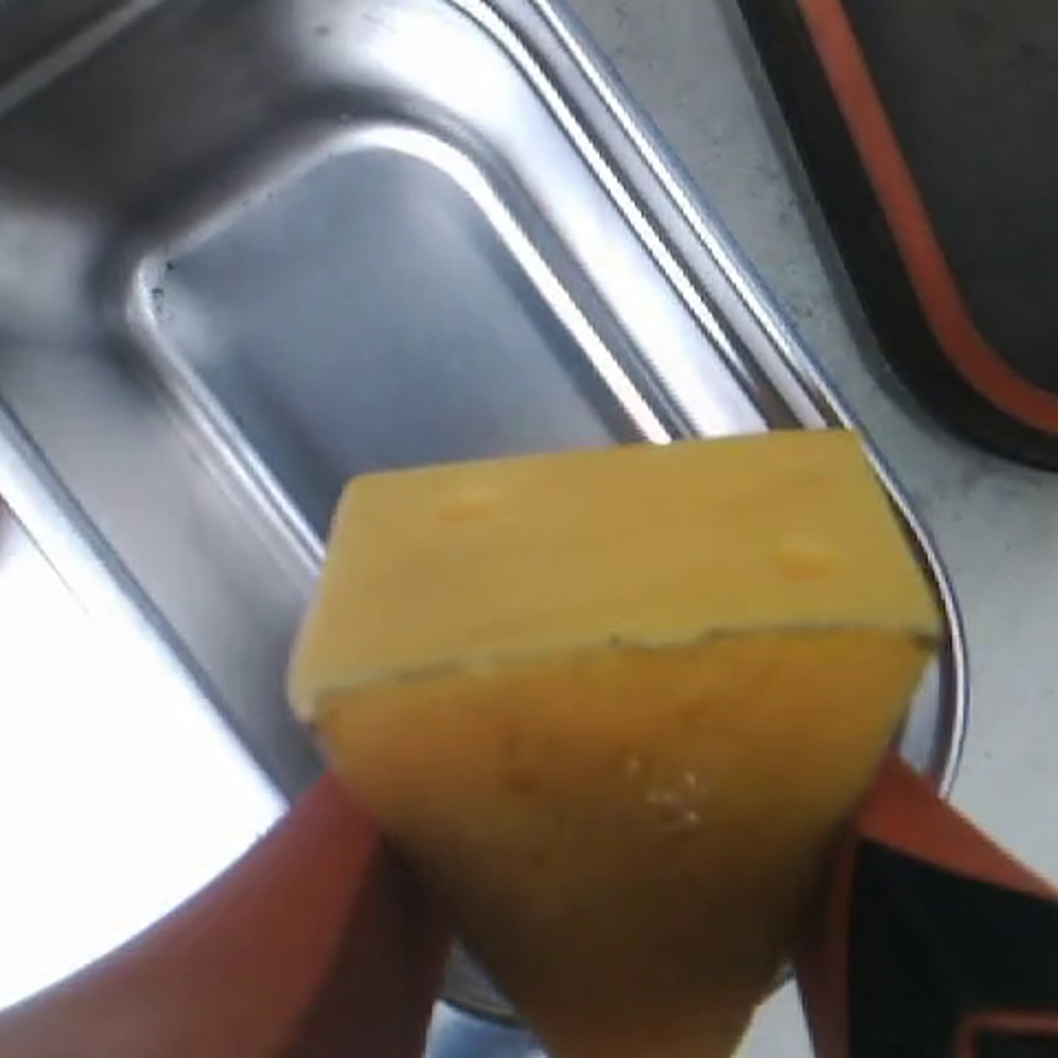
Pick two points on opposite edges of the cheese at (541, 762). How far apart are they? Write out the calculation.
Actual span ≈ 4.2 cm
Edge pixels: (344, 780), (891, 732)
Span in pixels = √((891 - 344)² + (780 - 732)²) = 549 px
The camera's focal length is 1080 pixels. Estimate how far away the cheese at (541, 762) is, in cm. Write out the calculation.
Depth = focal length × actual span / span in pixels = 1080 × 4.2 / 549 = 8.3 cm
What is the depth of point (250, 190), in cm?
18.5
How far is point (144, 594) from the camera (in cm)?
14.3
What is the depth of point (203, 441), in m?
0.18
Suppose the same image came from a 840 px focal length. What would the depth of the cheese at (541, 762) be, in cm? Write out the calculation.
Depth = focal length × actual span / span in pixels = 840 × 4.2 / 549 = 6.4 cm
